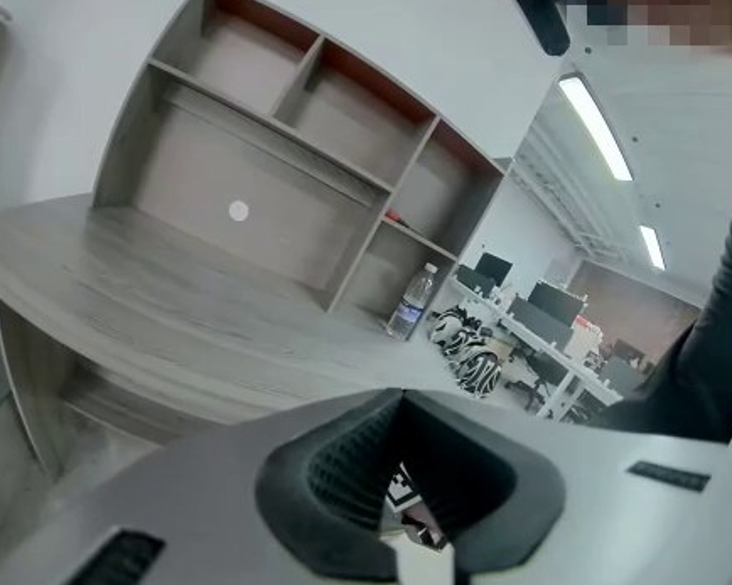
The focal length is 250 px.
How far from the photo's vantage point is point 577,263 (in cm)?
430.8

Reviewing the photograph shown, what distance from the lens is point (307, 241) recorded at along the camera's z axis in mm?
678

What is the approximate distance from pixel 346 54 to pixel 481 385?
2.483m

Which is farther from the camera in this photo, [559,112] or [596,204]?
[596,204]

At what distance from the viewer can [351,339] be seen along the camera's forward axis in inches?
22.65

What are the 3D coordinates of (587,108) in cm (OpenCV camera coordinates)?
(153.7, -130.2, 112.4)

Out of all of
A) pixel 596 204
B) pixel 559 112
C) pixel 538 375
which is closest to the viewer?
pixel 559 112

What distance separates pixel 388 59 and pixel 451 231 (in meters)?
0.512

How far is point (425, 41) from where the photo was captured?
0.493 m

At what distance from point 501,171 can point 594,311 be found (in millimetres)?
5038

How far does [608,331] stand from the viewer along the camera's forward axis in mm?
3359

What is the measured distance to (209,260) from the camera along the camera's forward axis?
1.809 ft

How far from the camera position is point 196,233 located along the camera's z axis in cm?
60.3

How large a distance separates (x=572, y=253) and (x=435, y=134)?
17.914 feet

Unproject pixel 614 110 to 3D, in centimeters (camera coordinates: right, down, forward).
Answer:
(215.6, -160.6, 127.7)

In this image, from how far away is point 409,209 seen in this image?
693 millimetres

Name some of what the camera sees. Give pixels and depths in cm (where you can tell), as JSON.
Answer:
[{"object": "grey wood-grain tabletop", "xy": [166, 290], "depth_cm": 38.4}, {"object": "long ceiling light strips", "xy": [601, 128], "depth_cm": 119.4}, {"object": "clear water bottle", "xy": [410, 302]}]

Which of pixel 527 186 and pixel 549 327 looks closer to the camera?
pixel 549 327
